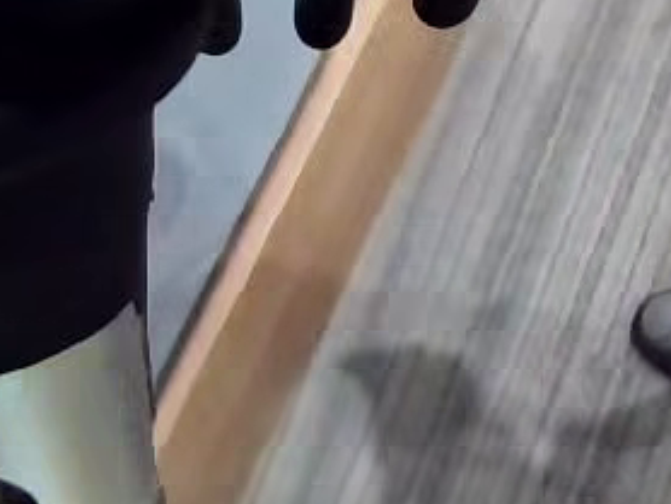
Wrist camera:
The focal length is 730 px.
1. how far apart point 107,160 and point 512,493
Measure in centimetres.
roughly 56.6 cm
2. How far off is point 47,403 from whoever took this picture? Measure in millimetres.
roughly 66 mm
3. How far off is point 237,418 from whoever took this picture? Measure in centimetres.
roughly 53.9 cm
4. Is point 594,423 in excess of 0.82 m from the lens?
no
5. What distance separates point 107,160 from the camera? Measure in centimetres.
roughly 6.0 cm
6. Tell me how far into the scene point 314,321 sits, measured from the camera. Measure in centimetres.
roughly 60.6 cm
